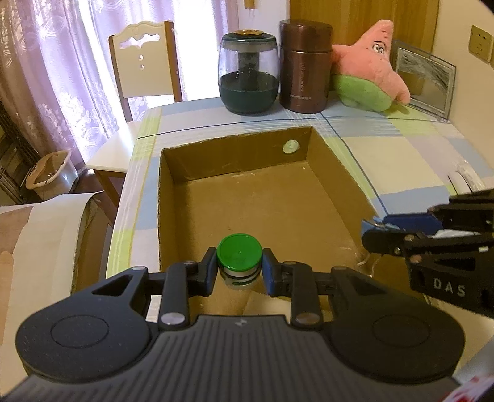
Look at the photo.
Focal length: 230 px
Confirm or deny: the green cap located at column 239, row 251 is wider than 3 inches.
no
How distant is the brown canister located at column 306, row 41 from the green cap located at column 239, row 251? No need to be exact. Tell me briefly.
It's about 16 inches.
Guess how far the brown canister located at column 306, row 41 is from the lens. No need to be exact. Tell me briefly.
It's roughly 14 inches from the lens.
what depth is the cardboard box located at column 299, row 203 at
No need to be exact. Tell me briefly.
12 inches or so.
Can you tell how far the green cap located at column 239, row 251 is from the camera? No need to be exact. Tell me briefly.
Maybe 6 inches.
